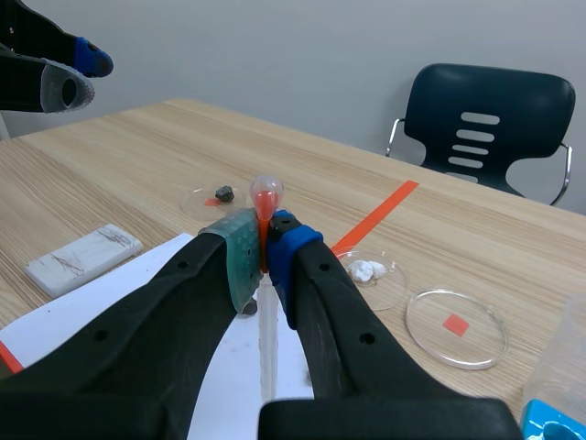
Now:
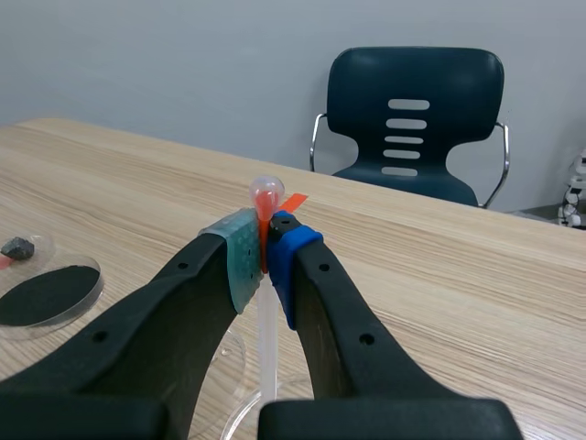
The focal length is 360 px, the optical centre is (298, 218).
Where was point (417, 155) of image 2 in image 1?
[480, 164]
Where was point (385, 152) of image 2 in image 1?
[450, 159]
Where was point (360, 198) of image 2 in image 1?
[459, 189]
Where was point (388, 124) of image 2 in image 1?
[458, 134]
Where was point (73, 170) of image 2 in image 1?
[228, 143]
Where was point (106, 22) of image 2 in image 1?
[229, 22]
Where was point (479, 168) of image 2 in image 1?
[535, 183]
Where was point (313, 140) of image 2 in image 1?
[390, 141]
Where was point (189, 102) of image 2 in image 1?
[285, 96]
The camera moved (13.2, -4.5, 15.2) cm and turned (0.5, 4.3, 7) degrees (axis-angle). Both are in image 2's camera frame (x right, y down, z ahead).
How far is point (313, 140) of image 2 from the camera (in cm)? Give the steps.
In image 1: (390, 141)
Lens distortion: small
Without the rotation = (390, 141) rotated by (-0.5, -4.3, -7) degrees = (352, 137)
Disparity in x = 352 - 313 = 39 px
Pixels from centre = 352 - 298 = 54 px
Depth = (focal length × move right - pixels from centre × move ahead) / disparity = (360 × 13.2 - 54 × 15.2) / 39 = (4752 - 820.8) / 39 = 3931.2 / 39 = 100.8 cm
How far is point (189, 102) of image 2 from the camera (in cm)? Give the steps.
In image 1: (285, 96)
Lens distortion: small
Without the rotation = (285, 96) rotated by (-0.5, -4.3, -7) degrees = (243, 103)
Disparity in x = 243 - 189 = 54 px
Pixels from centre = 243 - 298 = -55 px
Depth = (focal length × move right - pixels from centre × move ahead) / disparity = (360 × 13.2 - (-55) × 15.2) / 54 = (4752 - (-836)) / 54 = 5588 / 54 = 103.5 cm
